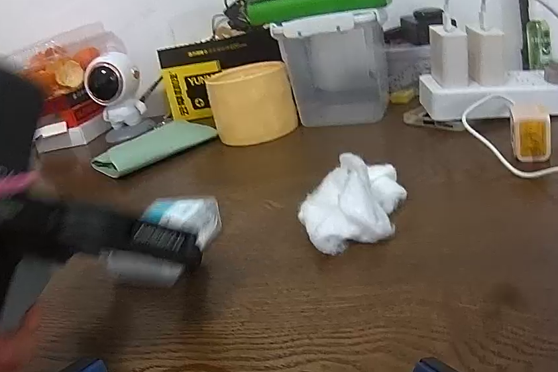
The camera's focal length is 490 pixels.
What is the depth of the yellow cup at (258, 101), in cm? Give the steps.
True size ≈ 8.8 cm
Edges: (212, 113), (291, 94)
Size in pixels = √((291 − 212)² + (113 − 94)²) = 81 px
Depth = focal length × true size ÷ size in pixels = 490 × 8.8 ÷ 81 = 53.2 cm
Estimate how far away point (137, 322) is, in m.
0.29
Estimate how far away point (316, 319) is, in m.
0.26
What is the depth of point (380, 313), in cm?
24.7
